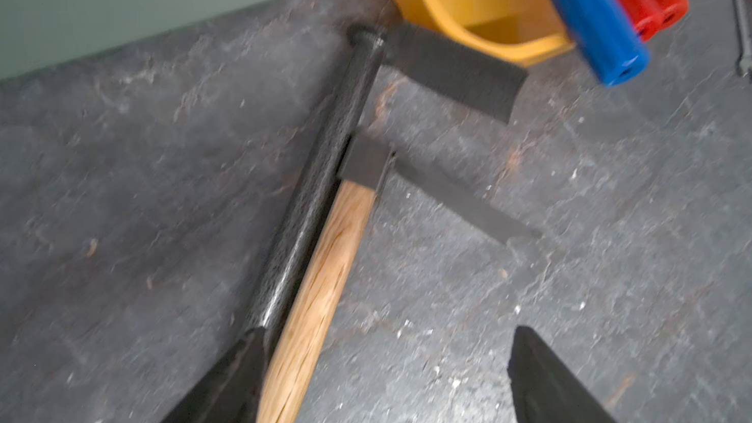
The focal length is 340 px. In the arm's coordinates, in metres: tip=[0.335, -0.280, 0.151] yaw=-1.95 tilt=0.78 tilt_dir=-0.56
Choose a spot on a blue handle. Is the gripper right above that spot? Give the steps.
Blue handle: pixel (612, 48)
Where the gripper would land: (349, 309)
Offset right in the image ≈ 0.134 m
Offset up in the image ≈ 0.133 m
Image right, in the arm's axes = (cos(yaw), sin(yaw)) = (cos(-1.95), sin(-1.95)) = (-0.370, -0.929)
Image up, in the arm's axes = (-sin(yaw), cos(yaw)) = (0.929, -0.370)
Move = offset right * image right + offset up * image up = 0.134 * (-0.370, -0.929) + 0.133 * (0.929, -0.370) = (0.074, -0.174) m
New position = tip + move = (0.335, -0.280) + (0.074, -0.174) = (0.409, -0.454) m
Length of the move = sqrt(0.074^2 + (-0.174)^2) = 0.189 m
Lined up (within 0.02 m)? 0.189 >= 0.02, so no
